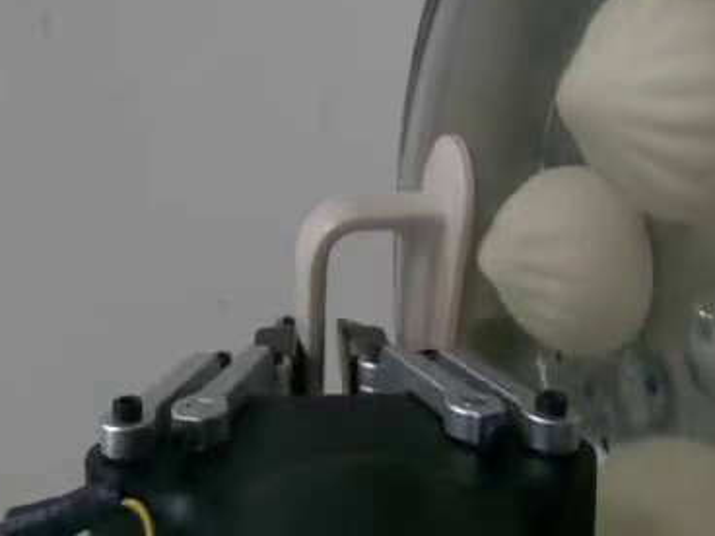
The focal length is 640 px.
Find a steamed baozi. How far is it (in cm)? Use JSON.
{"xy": [566, 249], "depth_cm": 24.1}
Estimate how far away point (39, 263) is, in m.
0.52
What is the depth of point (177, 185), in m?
0.52
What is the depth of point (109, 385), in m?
0.54
